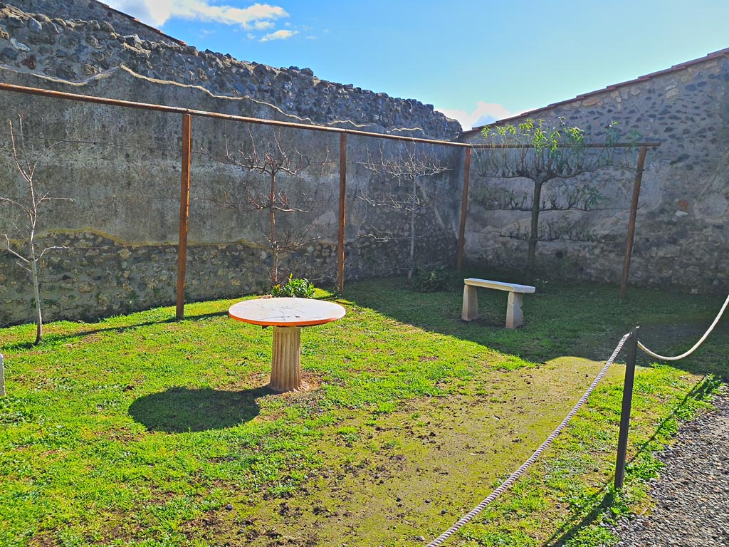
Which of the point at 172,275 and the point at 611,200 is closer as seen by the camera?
the point at 172,275

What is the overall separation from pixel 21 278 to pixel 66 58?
2854 millimetres

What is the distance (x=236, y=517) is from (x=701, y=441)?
3.62 m

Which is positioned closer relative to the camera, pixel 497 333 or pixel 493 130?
pixel 497 333

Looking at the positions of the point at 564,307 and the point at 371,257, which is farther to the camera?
the point at 371,257

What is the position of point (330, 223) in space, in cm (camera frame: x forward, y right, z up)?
(1011, -64, 93)

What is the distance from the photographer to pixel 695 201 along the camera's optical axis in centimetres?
960

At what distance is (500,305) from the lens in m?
9.25

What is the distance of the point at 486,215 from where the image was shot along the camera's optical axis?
12.2 meters

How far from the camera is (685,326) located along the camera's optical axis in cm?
794

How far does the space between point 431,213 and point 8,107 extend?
814 centimetres

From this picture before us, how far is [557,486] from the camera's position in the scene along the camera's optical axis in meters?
3.60

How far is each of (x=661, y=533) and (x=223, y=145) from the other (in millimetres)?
7452

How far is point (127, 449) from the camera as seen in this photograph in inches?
154

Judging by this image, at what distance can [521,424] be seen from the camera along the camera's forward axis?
4.61m

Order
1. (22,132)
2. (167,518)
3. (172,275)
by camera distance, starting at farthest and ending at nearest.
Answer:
(172,275), (22,132), (167,518)

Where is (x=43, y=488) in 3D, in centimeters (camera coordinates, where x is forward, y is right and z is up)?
(340, -203, -136)

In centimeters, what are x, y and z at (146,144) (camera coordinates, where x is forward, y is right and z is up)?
(762, -310, 182)

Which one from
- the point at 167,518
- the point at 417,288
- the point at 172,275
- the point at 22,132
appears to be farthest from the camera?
the point at 417,288

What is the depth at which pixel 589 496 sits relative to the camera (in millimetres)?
3490

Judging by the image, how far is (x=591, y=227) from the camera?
35.1 ft

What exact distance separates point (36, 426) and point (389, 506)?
9.45 ft

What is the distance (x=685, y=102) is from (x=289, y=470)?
9.68 meters
